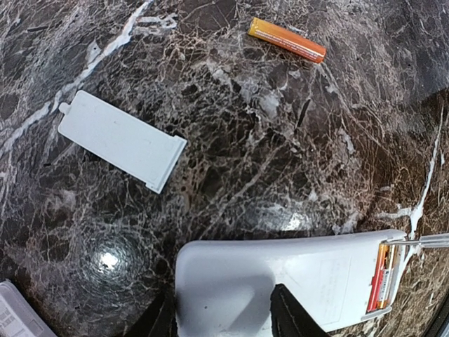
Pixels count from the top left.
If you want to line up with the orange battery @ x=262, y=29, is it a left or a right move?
Right, that's it.

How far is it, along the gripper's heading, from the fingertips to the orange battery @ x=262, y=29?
I'd say 6.4cm.

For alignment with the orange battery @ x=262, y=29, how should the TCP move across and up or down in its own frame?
The gripper should go 2.0cm to the right and 10.8cm up.

